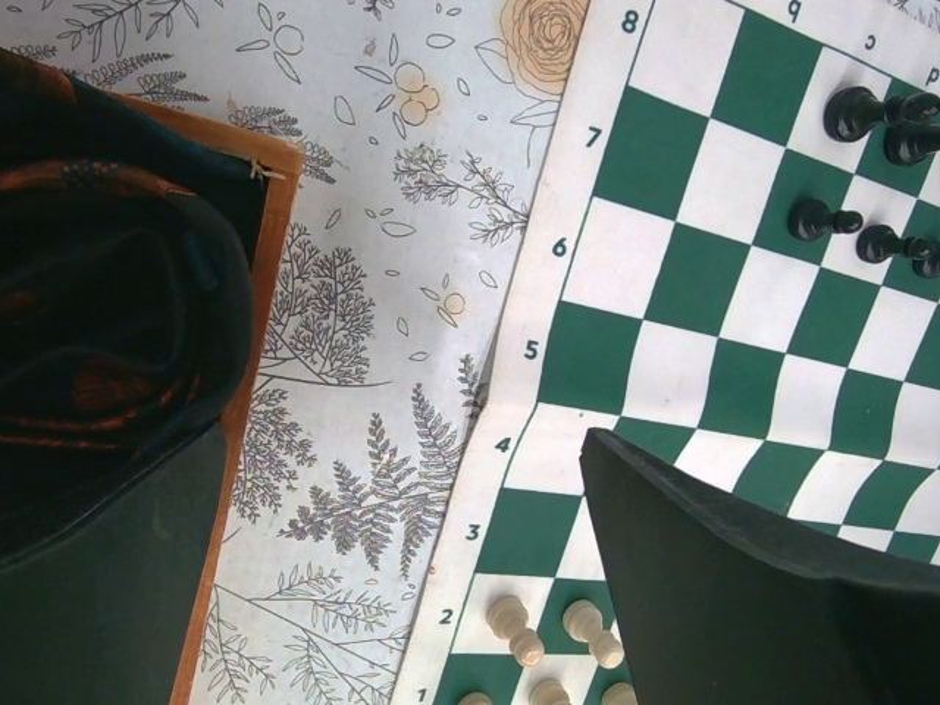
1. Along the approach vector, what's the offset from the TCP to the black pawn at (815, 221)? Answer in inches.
about 4.3 inches
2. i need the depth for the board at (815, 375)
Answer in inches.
about 10.5 inches
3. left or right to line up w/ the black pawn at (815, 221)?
right
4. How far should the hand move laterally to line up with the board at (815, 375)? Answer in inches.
right 6.8 inches
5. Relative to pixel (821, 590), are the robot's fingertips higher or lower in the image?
higher
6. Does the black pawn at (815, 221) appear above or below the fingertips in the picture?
above
